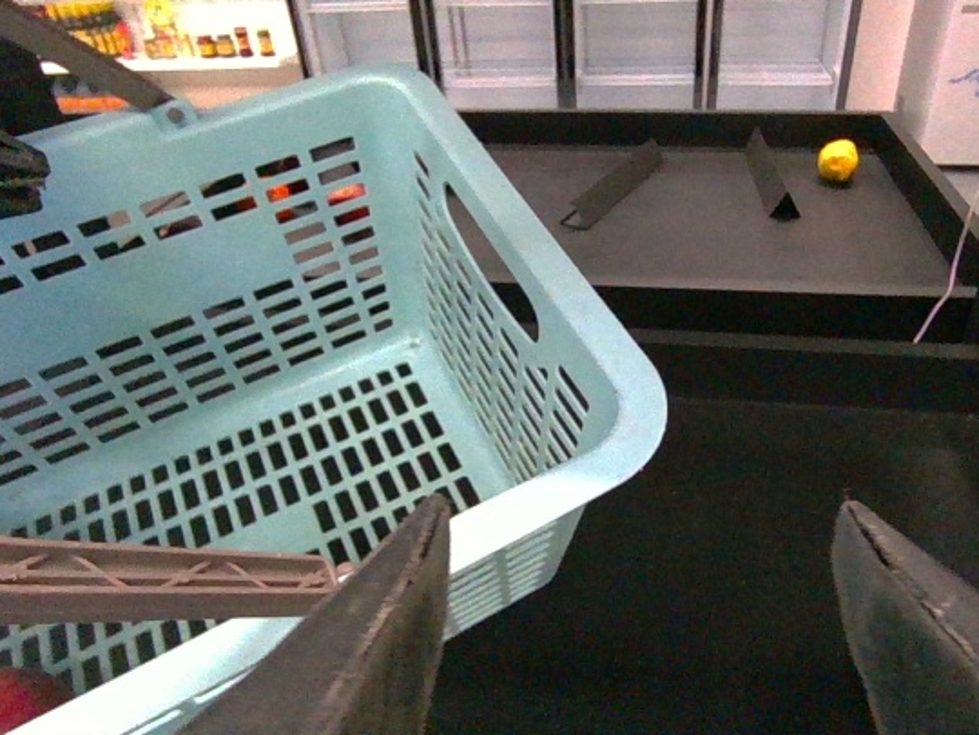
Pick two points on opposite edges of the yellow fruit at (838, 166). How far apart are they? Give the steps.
True size: about 7.2 cm
Edges: (838, 138), (838, 186)
Size in pixels = 186 - 138 = 48 px
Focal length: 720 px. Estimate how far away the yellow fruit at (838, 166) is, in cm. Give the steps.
Depth = focal length * true size / size in pixels = 720 * 7.2 / 48 = 108.0 cm
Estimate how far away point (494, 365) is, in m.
0.378
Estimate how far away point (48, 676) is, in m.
0.374
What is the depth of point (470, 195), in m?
0.338
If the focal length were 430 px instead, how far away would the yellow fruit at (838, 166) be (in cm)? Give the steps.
Depth = focal length * true size / size in pixels = 430 * 7.2 / 48 = 64.5 cm
